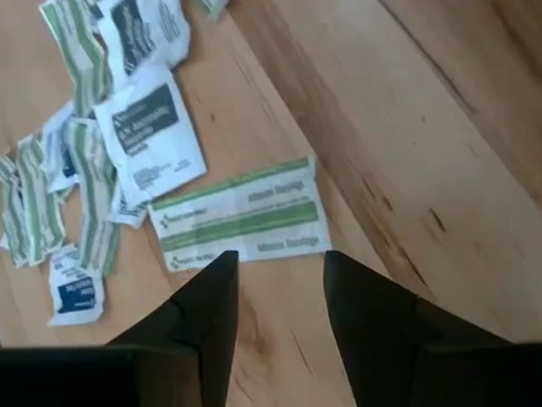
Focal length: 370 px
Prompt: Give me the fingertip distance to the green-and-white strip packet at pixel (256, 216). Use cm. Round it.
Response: 4

